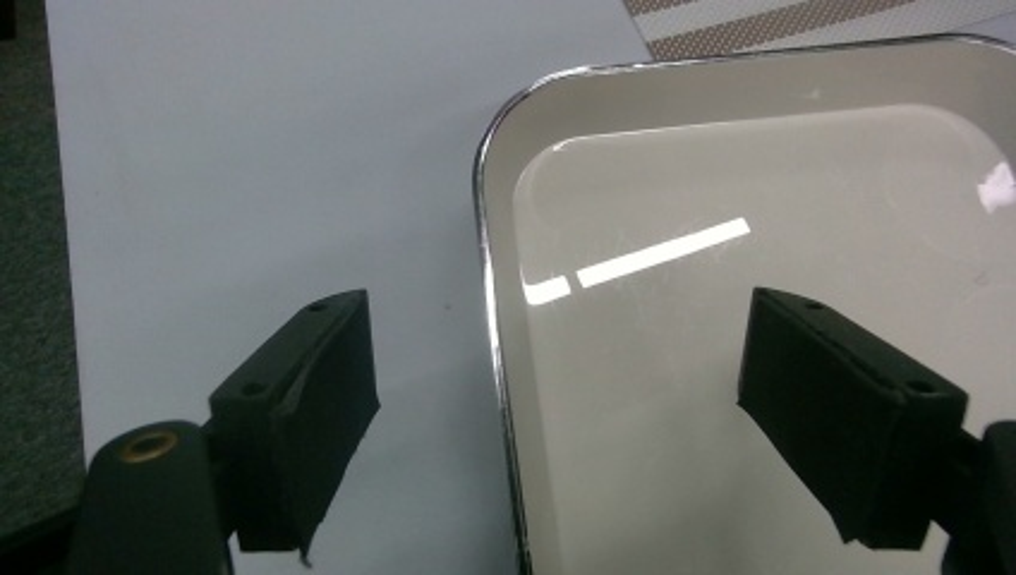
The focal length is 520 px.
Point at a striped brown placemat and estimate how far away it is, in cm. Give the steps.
Position in the image: (688, 29)
Opposite edges: (640, 29), (952, 29)
Apparent span = 952 - 640 = 312 px
Actual span ≈ 10.2 cm
Distance from the camera = focal length · actual span / apparent span = 520 · 10.2 / 312 = 17.0 cm
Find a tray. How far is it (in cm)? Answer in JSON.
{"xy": [794, 171], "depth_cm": 14.9}
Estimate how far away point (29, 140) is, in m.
0.974
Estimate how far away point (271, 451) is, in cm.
6.5
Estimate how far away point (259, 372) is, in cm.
7.0
